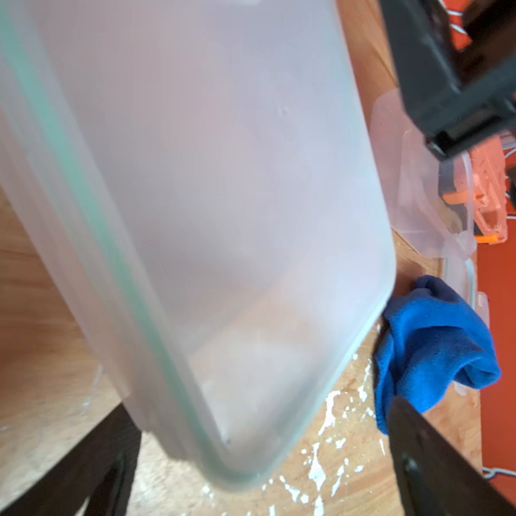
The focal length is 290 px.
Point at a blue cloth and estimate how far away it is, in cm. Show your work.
Position in the image: (435, 348)
Opposite edges: (377, 369), (481, 318)
Apparent size = sqrt((481 - 377)**2 + (369 - 318)**2) = 116 px
Real size ~ 11.2 cm
Depth = focal length * real size / apparent size = 290 * 11.2 / 116 = 28.0 cm
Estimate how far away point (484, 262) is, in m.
0.692
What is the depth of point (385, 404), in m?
0.278
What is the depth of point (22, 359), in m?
0.104
